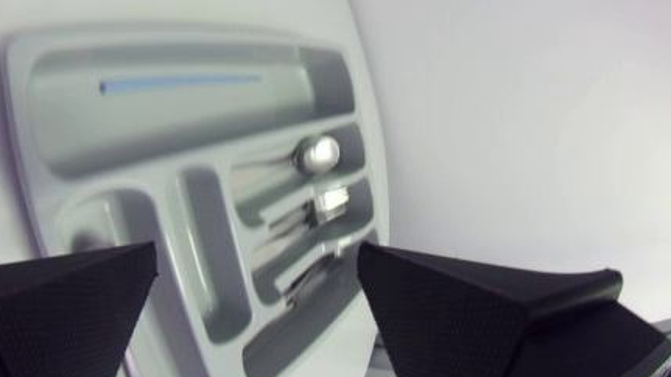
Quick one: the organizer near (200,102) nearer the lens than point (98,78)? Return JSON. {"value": false}
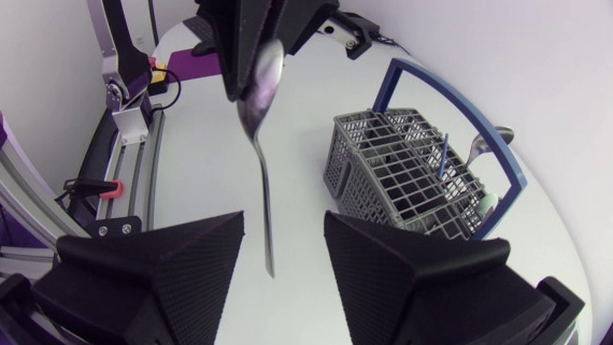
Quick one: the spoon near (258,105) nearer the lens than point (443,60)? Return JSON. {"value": true}
